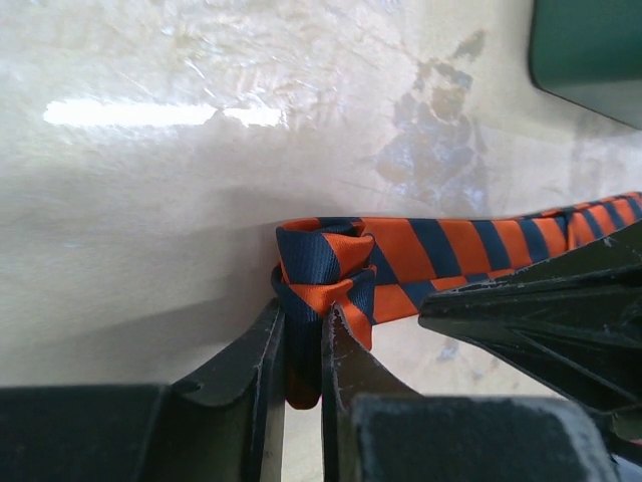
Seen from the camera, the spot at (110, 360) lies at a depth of 13.4 centimeters.
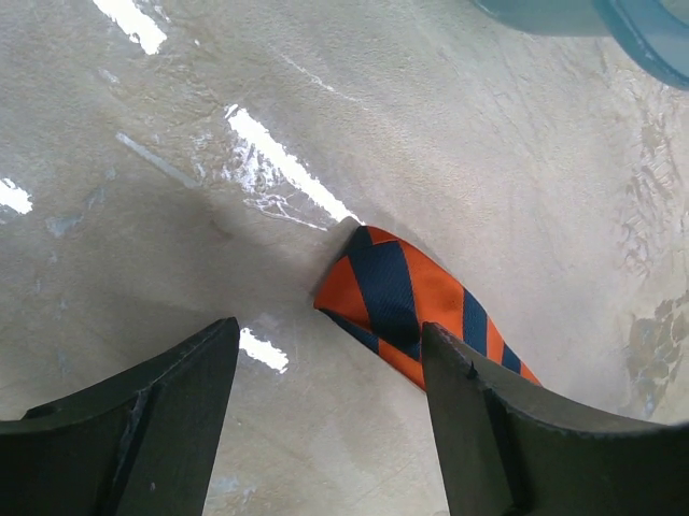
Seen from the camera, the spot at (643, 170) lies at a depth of 23.3 centimeters.
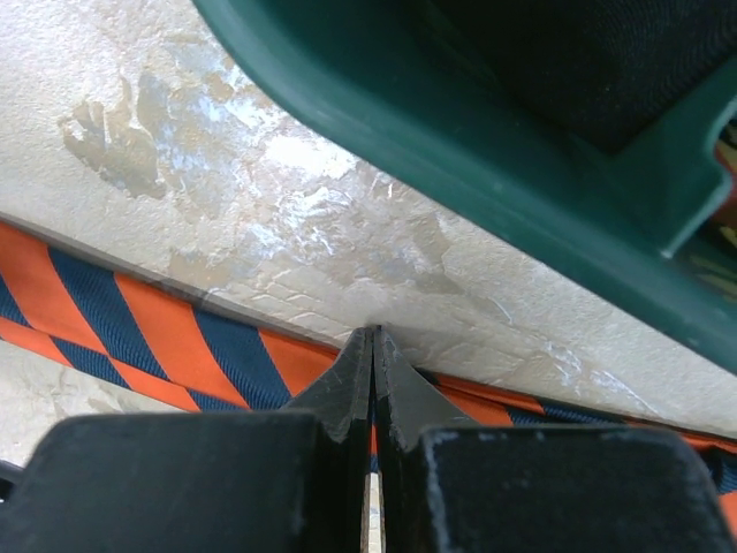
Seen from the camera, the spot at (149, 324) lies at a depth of 15.8 centimeters.
